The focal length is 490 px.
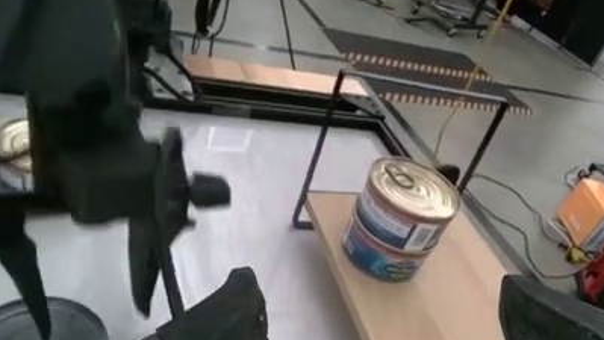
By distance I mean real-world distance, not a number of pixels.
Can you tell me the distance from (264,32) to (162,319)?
3.343 m

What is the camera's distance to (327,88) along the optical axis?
0.840m

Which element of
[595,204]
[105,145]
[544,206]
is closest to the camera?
[105,145]

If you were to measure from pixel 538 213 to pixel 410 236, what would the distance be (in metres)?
2.582

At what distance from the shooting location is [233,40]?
10.771ft

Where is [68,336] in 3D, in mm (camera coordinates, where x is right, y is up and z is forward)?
(-166, -120, 358)

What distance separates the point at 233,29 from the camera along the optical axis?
3.430 metres

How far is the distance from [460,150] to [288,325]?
9.254 ft

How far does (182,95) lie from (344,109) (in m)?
0.254

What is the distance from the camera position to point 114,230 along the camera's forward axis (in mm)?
460

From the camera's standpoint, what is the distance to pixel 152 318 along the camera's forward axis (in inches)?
15.54

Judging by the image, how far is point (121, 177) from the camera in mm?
258

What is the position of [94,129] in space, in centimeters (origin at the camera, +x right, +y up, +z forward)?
(-10.6, 2.0, 26.5)

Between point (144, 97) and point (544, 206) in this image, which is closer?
point (144, 97)

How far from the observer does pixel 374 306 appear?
410mm

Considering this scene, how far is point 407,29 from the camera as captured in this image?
488.6 cm

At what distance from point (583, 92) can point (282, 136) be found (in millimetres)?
5100

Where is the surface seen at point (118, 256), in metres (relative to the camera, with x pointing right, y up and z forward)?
(-0.158, -0.076, 0.438)

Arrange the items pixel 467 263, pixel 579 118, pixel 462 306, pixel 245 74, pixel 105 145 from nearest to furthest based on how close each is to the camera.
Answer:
pixel 105 145, pixel 462 306, pixel 467 263, pixel 245 74, pixel 579 118

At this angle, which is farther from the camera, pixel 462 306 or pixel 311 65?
pixel 311 65

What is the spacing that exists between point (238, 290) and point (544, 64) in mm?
5829

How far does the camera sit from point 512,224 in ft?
8.175

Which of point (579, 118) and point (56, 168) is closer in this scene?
point (56, 168)
